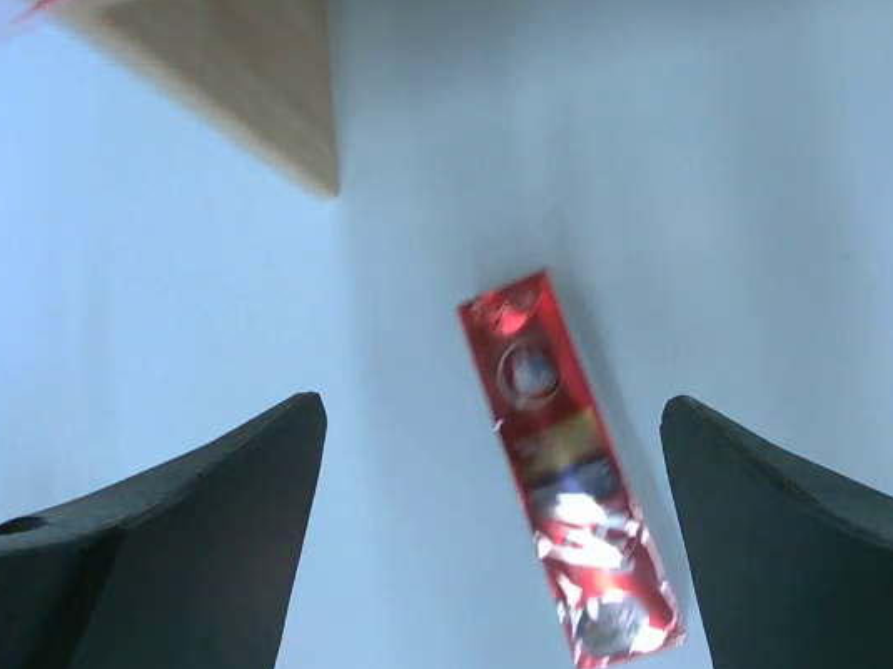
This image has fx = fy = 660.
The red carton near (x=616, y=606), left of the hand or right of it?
The answer is right.
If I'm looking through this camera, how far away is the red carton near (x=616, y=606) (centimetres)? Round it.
About 32 centimetres from the camera.
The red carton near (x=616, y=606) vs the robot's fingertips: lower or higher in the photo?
The red carton near (x=616, y=606) is lower in the photo.
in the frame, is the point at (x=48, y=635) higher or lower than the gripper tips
The point at (x=48, y=635) is lower in the frame.
